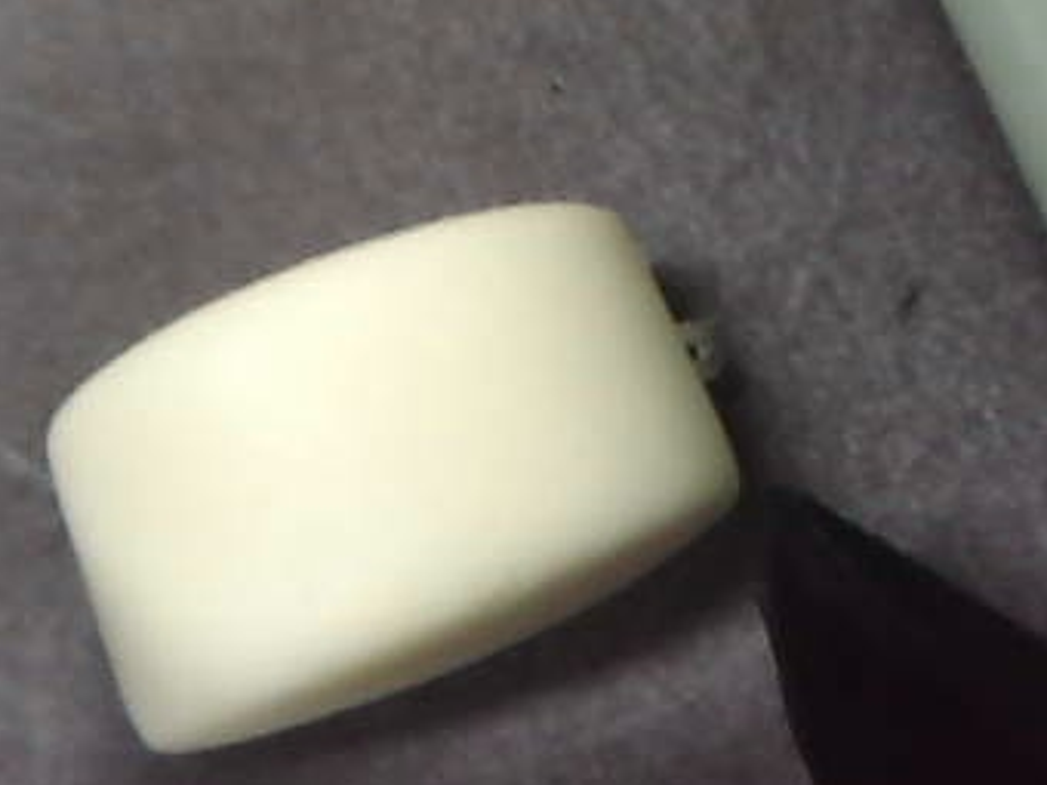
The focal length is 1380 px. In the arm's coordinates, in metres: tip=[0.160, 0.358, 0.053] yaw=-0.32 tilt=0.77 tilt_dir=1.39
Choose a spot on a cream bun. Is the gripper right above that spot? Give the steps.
Cream bun: pixel (401, 475)
Spot straight below the gripper: (356, 541)
Gap right in the image ≈ 0.005 m
Gap up in the image ≈ 0.005 m
Image right, in the arm's axes = (cos(yaw), sin(yaw)) = (cos(-0.32), sin(-0.32)) = (0.949, -0.315)
Image up, in the arm's axes = (-sin(yaw), cos(yaw)) = (0.315, 0.949)
Move = gap right × image right + gap up × image up = 0.005 × (0.949, -0.315) + 0.005 × (0.315, 0.949) = (0.006, 0.003) m
Goal = tip + move = (0.160, 0.358) + (0.006, 0.003) = (0.166, 0.361) m
Distance to move = √(0.006² + 0.003²) = 0.007 m
Lined up (within 0.02 m)? 0.007 < 0.02, so yes
